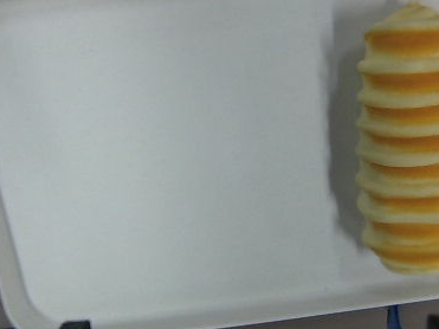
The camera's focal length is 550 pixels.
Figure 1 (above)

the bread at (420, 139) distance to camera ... 28.5 cm
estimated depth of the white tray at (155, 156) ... 32.9 cm
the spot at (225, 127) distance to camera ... 32.3 cm
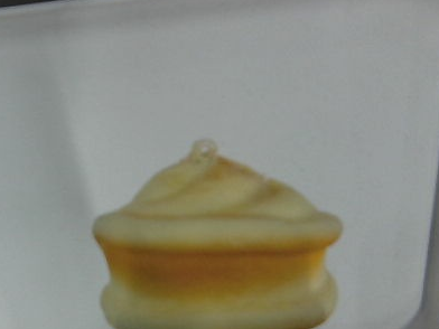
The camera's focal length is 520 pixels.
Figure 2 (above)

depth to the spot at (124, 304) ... 11.6 cm
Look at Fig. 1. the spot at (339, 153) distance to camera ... 33.1 cm
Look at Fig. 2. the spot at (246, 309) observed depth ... 11.6 cm
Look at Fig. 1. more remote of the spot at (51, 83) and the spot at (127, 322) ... The spot at (127, 322)
